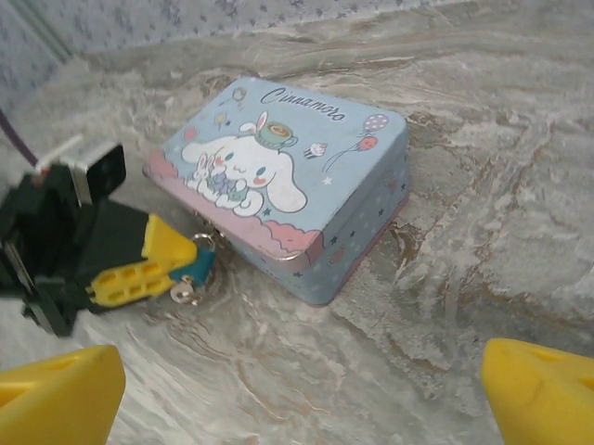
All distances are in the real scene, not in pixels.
(1) How far does the point at (333, 278) sit from the point at (423, 97)? Answer in a sentence.
Solution: Going straight from the point at (423, 97) to the point at (333, 278) covers 21.7 cm.
(2) The point at (487, 327) or the point at (558, 428): which one is nearer the camera? Answer in a sentence.
Solution: In the depth comparison of the point at (487, 327) and the point at (558, 428), the closer one is the point at (558, 428).
(3) What's the range from the camera to the point at (423, 97)? Answer in a sentence.
Solution: The point at (423, 97) has a depth from the camera of 35.2 cm.
(4) Please compare the point at (333, 278) and the point at (89, 69) and say which is nearer to the camera. Answer in a sentence.
Solution: Of the point at (89, 69) and the point at (333, 278), the one nearer the lens is the point at (333, 278).
(5) Tell me the distance between the camera and the point at (581, 337). Answer in a sentence.
Solution: The z-distance from the camera to the point at (581, 337) is 20.1 cm.
(6) At what distance from the camera does the point at (337, 399) appear? Answer in a sentence.
Solution: The camera sees the point at (337, 399) at a depth of 21.9 cm.
(7) The point at (337, 399) to the point at (89, 69), how far? Answer in a sentence.
Solution: As the crow flies, the point at (337, 399) to the point at (89, 69) is 71.0 cm.
